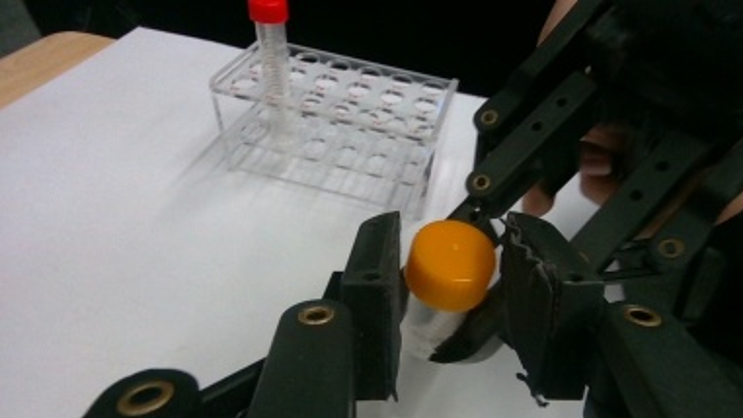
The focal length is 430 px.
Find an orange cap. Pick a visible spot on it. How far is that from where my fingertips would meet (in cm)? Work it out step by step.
Where the fingertips would meet: at (449, 263), depth ~ 11.4 cm
Orange cap: at (449, 264), depth ~ 9.6 cm
Ahead = object depth - fingertip depth = 9.6 - 11.4 = -1.8 cm
Right of the fingertips ~ -0.1 cm
Down from the fingertips ~ -0.1 cm
Distance = sqrt(ahead**2 + right**2 + down**2) = sqrt((-1.8)**2 + (-0.1)**2 + (-0.1)**2) = 1.8 cm
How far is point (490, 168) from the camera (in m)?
0.136
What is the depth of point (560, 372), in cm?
7.8
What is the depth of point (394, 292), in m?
0.083
